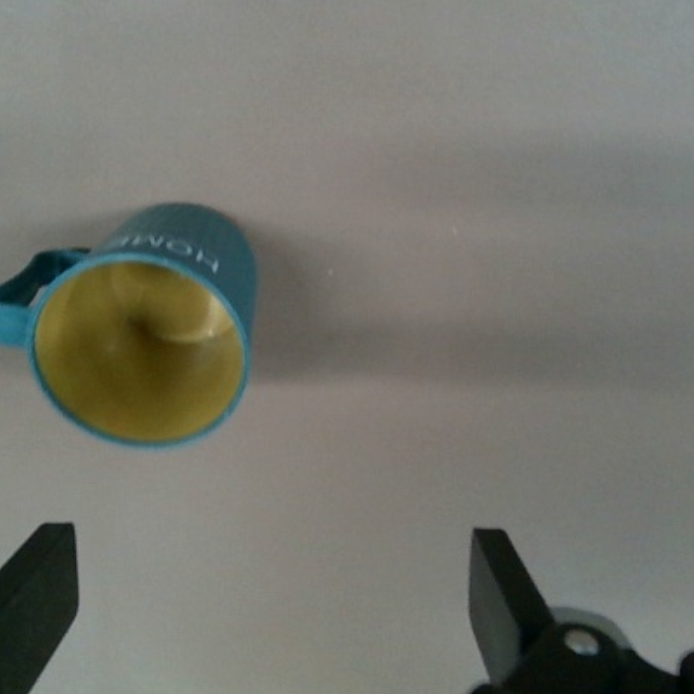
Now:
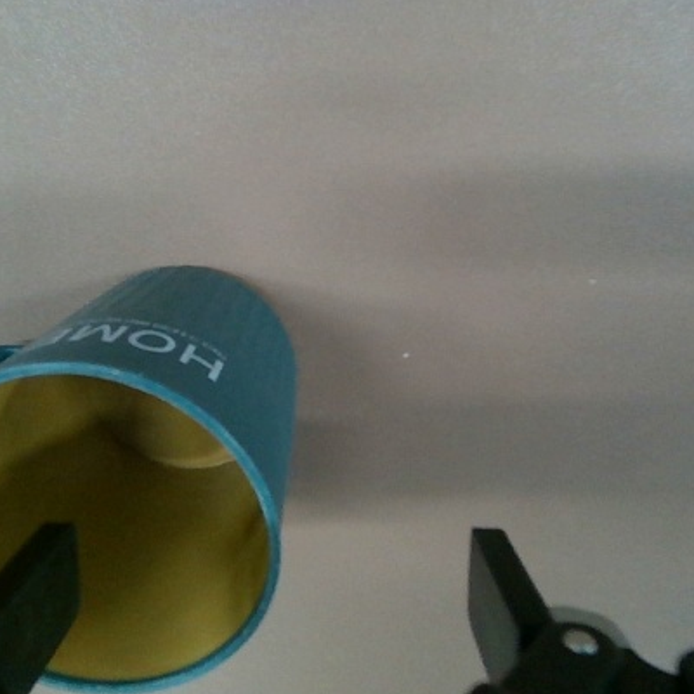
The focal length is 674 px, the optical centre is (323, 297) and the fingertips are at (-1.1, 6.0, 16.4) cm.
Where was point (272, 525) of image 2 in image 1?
[245, 353]
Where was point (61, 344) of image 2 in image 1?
[128, 245]
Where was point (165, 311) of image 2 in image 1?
[182, 230]
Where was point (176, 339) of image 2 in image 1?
[191, 247]
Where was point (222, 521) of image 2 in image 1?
[204, 370]
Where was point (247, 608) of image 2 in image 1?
[226, 404]
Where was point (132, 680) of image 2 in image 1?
[150, 442]
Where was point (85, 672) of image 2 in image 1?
[122, 434]
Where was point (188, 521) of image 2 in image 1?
[182, 370]
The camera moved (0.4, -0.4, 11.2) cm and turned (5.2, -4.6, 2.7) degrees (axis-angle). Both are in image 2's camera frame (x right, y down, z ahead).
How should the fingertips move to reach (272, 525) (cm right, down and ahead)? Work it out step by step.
Same point in image 1: (245, 353)
Lens distortion: small
Without the rotation = (245, 353) rotated by (-5.2, 4.6, -2.7) degrees = (303, 417)
Disparity in y = 417 − 525 = -108 px
Pixels from centre = 417 − 297 = 120 px
Depth = (focal length × move down − pixels from centre × move ahead) ÷ disparity = (674 × (-0.4) − 120 × 11.2) ÷ (-108) = (-269.6 − 1344) ÷ (-108) = -1613.6 ÷ (-108) = 14.9 cm
Right of the camera = (x − centre x) × depth ÷ focal length = (272 − 323) × 14.9 ÷ 674 = -1.1 cm
Down from the camera = (y − centre y) × depth ÷ focal length = (525 − 297) × 14.9 ÷ 674 = 5.0 cm
Offset = (right, down, depth) − fingertips = (-1.1, 5.0, 14.9) − (-1.1, 6.0, 16.4) = (0.0, -1.0, -1.5) cm
Would the fingertips close on that exact spot? maybe
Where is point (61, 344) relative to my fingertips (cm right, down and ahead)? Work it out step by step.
Same point in image 1: (128, 245)
Lens distortion: small
Without the rotation = (128, 245) rotated by (-5.2, 4.6, -2.7) degrees = (185, 314)
Disparity in x = 185 − 61 = 124 px
Pixels from centre = 185 − 323 = -138 px
Depth = (focal length × move right − pixels from centre × move ahead) ÷ disparity = (674 × 0.4 − (-138) × 11.2) ÷ 124 = (269.6 − (-1545.6)) ÷ 124 = 1815.2 ÷ 124 = 14.6 cm
Right of the camera = (x − centre x) × depth ÷ focal length = (61 − 323) × 14.6 ÷ 674 = -5.7 cm
Down from the camera = (y − centre y) × depth ÷ focal length = (344 − 297) × 14.6 ÷ 674 = 1.0 cm
Offset = (right, down, depth) − fingertips = (-5.7, 1.0, 14.6) − (-1.1, 6.0, 16.4) = (-4.6, -5.0, -1.8) cm
Would the fingertips close on that exact spot? no
